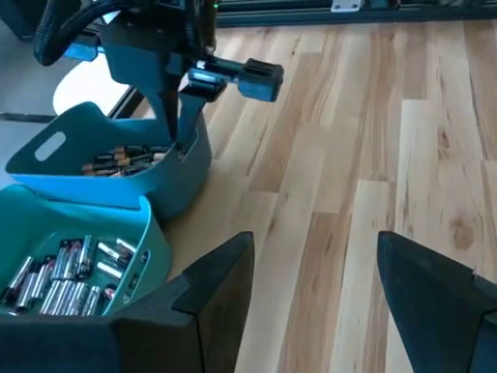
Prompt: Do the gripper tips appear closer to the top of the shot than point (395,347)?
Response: Yes.

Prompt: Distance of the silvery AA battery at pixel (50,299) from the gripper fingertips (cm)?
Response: From the end effector fingertips to the silvery AA battery at pixel (50,299) it is 35.3 cm.

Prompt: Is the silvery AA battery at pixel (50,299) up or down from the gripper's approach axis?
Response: In the end effector's frame, pointing straight at the silvery AA battery at pixel (50,299) requires the gripper to move down.

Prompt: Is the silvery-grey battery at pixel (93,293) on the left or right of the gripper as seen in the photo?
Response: To center on the silvery-grey battery at pixel (93,293), the arm must translate left.

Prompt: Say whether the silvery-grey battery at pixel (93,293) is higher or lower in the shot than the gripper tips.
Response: In the shot, the silvery-grey battery at pixel (93,293) appears lower than the gripper tips.

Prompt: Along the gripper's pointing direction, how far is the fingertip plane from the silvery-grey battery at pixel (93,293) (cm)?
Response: Moving straight along its axis, the tool tip reaches the level of the silvery-grey battery at pixel (93,293) after 18.2 cm.

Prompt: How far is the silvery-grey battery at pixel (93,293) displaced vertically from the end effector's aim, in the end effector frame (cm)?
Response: In the end effector frame, the vertical misalignment between the approach axis and the silvery-grey battery at pixel (93,293) is 15.8 cm down.

